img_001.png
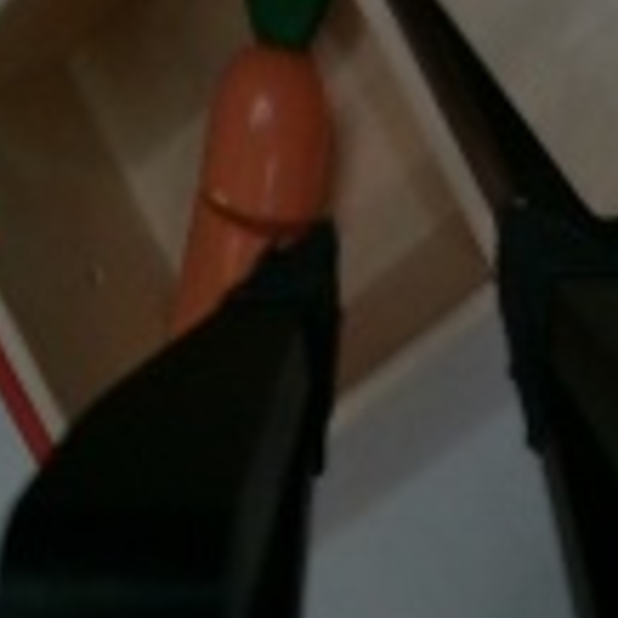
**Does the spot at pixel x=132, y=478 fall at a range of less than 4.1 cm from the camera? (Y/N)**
N

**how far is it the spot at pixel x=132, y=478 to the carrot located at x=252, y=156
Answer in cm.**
17

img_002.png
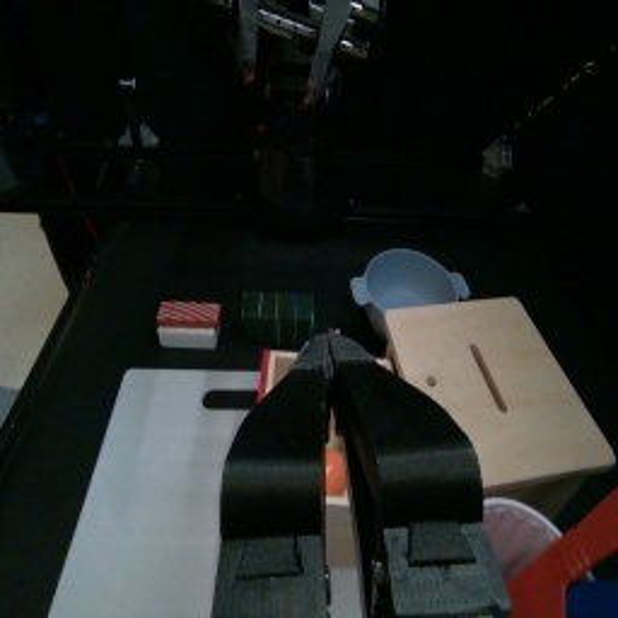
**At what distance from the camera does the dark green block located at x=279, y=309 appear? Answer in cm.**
48

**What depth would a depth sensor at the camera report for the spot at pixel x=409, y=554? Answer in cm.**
7

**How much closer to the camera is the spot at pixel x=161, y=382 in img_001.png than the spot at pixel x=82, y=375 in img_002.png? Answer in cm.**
36

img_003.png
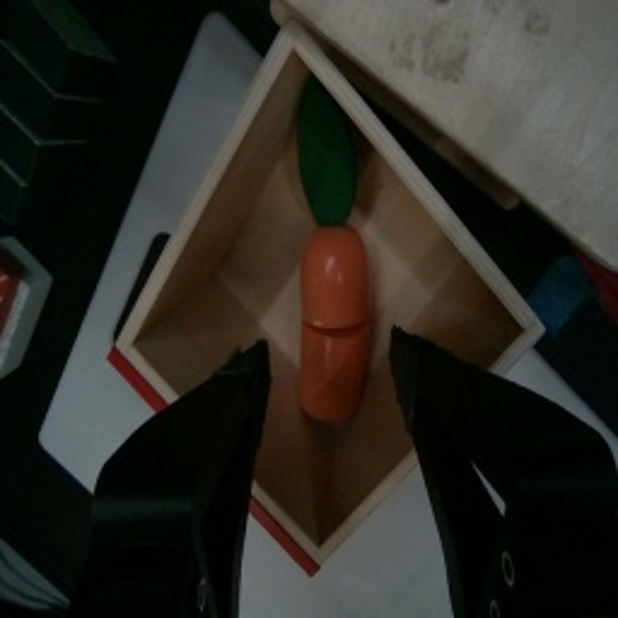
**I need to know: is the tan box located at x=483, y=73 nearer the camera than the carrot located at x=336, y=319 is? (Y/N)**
Y

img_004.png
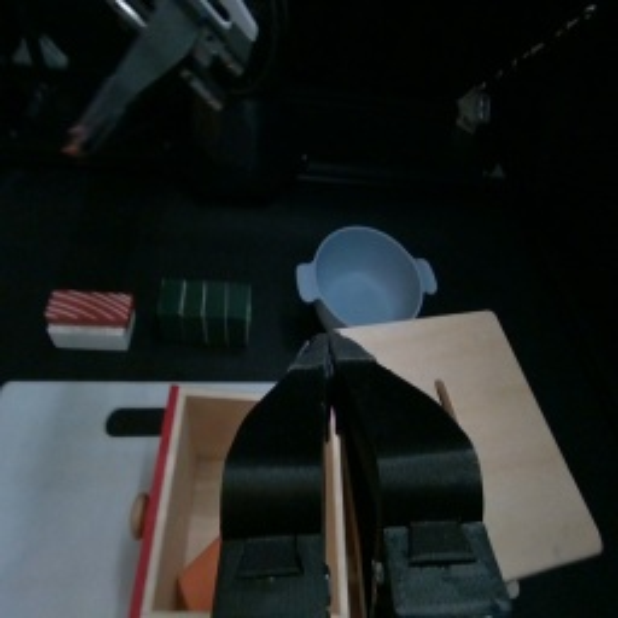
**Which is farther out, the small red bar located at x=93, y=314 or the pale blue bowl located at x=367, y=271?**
pale blue bowl

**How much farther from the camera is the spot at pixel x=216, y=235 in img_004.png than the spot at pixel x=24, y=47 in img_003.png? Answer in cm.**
28

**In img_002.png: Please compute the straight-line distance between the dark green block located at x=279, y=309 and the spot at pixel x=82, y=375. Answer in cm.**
24

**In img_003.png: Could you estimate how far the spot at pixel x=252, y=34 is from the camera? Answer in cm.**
21

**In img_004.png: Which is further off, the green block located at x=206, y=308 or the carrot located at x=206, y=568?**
green block

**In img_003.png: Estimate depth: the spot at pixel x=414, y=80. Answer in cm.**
11

